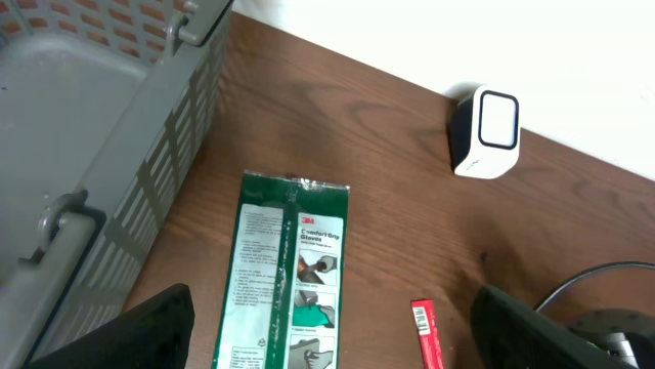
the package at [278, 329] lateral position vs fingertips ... Left 5.9 centimetres
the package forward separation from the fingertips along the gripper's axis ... 19.6 centimetres
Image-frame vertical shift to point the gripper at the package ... Down
